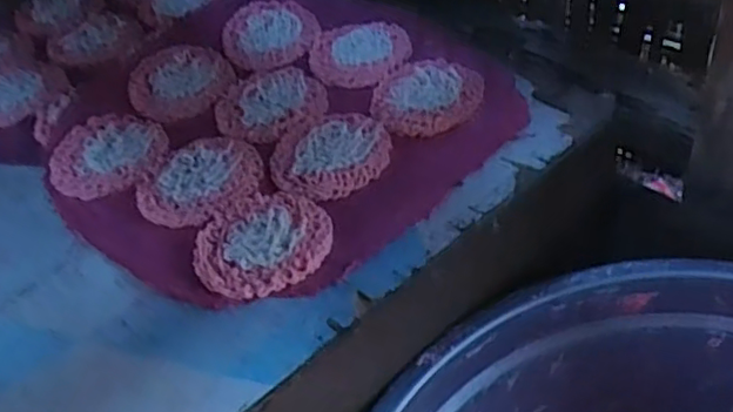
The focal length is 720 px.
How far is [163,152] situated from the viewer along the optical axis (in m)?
0.51

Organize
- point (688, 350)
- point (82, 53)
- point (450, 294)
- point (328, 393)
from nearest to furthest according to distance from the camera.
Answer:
point (328, 393) < point (450, 294) < point (688, 350) < point (82, 53)

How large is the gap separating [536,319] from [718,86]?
0.674 ft

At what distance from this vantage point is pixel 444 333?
1.466 feet

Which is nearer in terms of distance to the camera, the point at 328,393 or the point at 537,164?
the point at 328,393

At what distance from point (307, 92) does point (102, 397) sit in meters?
0.26

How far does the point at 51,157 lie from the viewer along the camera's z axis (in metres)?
0.52

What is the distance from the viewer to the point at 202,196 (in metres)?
0.47

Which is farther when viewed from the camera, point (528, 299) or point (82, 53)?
point (82, 53)

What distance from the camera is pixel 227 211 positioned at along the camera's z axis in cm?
45.7

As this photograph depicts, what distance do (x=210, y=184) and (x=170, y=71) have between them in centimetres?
14.2

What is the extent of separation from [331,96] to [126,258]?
0.603ft

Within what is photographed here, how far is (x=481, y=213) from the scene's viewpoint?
431 mm

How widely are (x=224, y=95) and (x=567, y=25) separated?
0.38 metres

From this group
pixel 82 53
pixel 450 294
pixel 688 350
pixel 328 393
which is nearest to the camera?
pixel 328 393

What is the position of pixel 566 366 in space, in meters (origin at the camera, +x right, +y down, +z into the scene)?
(0.141, 0.113, 0.492)

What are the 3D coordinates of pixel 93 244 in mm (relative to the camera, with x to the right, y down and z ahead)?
(-173, 25, 473)

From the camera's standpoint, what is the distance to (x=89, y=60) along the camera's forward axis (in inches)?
24.12

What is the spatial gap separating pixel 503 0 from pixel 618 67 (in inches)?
6.78

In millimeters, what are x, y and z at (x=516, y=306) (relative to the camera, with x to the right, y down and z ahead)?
(96, 65, 454)

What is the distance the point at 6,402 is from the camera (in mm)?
389

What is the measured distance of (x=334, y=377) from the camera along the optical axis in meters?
0.39

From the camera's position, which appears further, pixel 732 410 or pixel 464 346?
pixel 732 410
